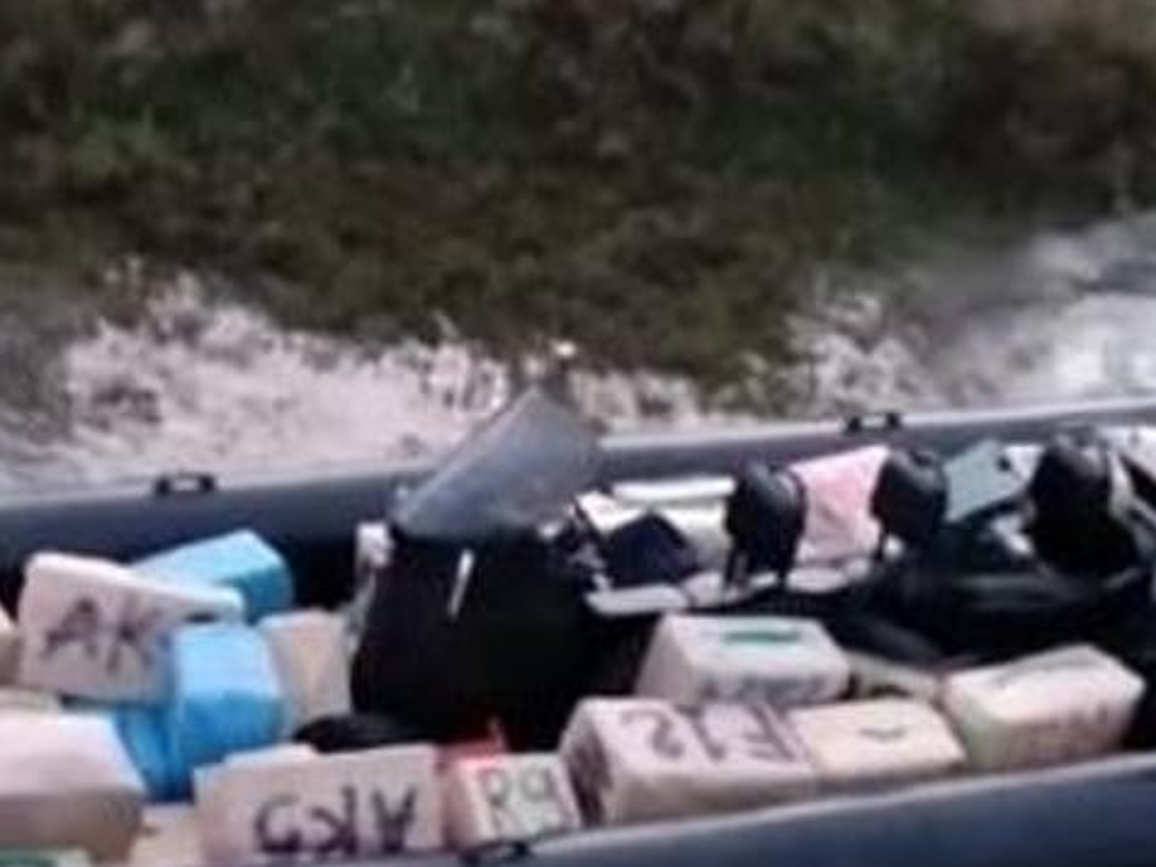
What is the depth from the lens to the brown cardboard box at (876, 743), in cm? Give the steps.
Edges: (804, 752), (952, 730)
Real size parallel to the image plane ≈ 30.4 cm
Size in pixels = √((952 − 804)² + (752 − 730)²) = 150 px
Focal length ≈ 4520 px
Distance = focal length × real size / size in pixels = 4520 × 30.4 / 150 = 916.1 cm
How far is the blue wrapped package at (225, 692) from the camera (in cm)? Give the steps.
Edges: (189, 625), (190, 783)
Real size parallel to the image plane ≈ 31.5 cm
Size in pixels = √((190 − 189)² + (783 − 625)²) = 158 px
Distance = focal length × real size / size in pixels = 4520 × 31.5 / 158 = 901.1 cm
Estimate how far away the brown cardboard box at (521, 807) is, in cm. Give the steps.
Edges: (442, 808), (582, 808)
Real size parallel to the image plane ≈ 27.1 cm
Size in pixels = 582 − 442 = 140 px
Distance = focal length × real size / size in pixels = 4520 × 27.1 / 140 = 874.9 cm
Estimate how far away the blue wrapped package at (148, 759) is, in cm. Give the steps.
Edges: (135, 706), (178, 800)
Real size parallel to the image plane ≈ 20.9 cm
Size in pixels = √((178 − 135)² + (800 − 706)²) = 103 px
Distance = focal length × real size / size in pixels = 4520 × 20.9 / 103 = 917.2 cm
